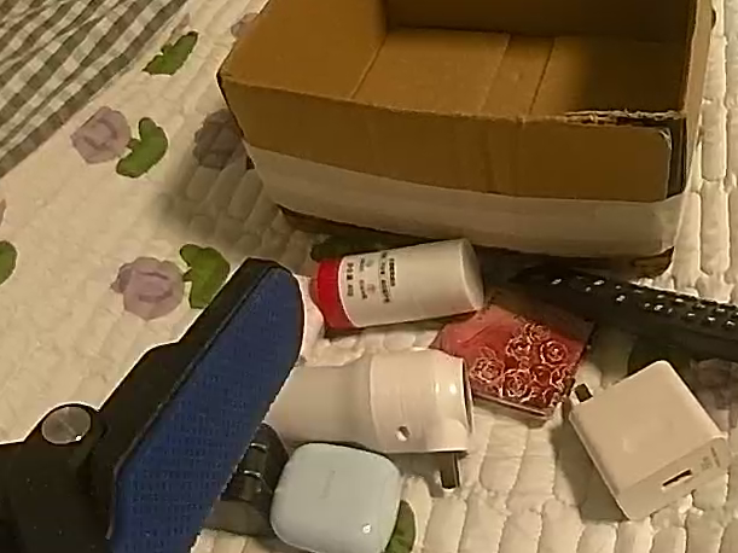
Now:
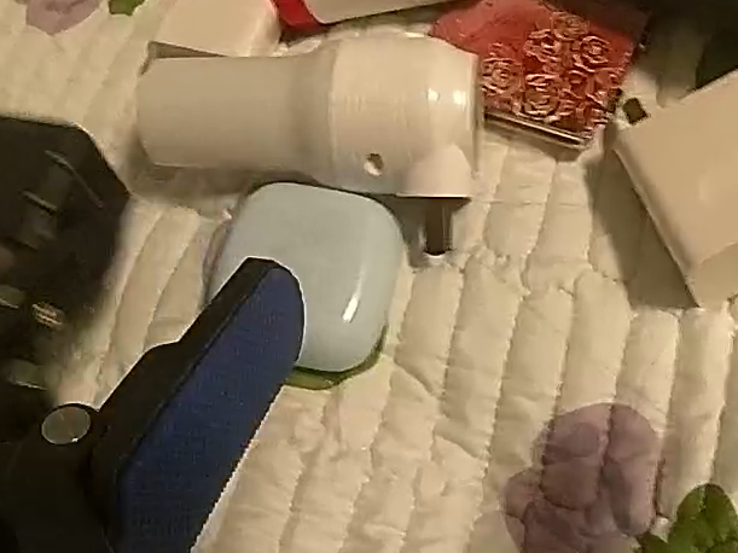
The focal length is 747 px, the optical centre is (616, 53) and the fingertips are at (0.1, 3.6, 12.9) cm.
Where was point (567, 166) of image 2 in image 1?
[536, 430]
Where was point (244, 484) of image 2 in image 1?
out of view
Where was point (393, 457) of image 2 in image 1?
out of view
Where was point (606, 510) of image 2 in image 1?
out of view
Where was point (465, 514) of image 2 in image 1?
out of view
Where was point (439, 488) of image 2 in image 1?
out of view
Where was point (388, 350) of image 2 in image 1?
[416, 550]
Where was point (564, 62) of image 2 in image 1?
[533, 360]
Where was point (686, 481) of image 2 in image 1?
out of view
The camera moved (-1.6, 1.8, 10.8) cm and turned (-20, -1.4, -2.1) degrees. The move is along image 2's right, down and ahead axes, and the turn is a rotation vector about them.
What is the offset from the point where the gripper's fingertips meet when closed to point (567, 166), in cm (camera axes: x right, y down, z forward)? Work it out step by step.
Match in image 1: (536, 430)
Lens distortion: too large to triangulate
Estimated depth ~ 22.3 cm
Right of the camera = (x - centre x) * depth / focal length = (567 - 616) * 22.3 / 747 = -1.5 cm
Down from the camera = (y - centre y) * depth / focal length = (166 - 53) * 22.3 / 747 = 3.4 cm
From the fingertips = (right, down, depth) - fingertips = (-1.5, 3.4, 22.3) - (0.1, 3.6, 12.9) = (-1.6, -0.2, 9.4) cm
Would the fingertips close on that exact spot? no
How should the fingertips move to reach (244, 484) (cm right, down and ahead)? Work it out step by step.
Match in image 1: out of view, so can't triangulate
Estimated depth ~ 14.9 cm
Right of the camera ~ -9.4 cm
Down from the camera ~ 11.0 cm
From the fingertips = (right, down, depth) - fingertips = (-9.4, 11.0, 14.9) - (0.1, 3.6, 12.9) = (-9.5, 7.4, 2.0) cm
Would the fingertips close on that exact spot? no
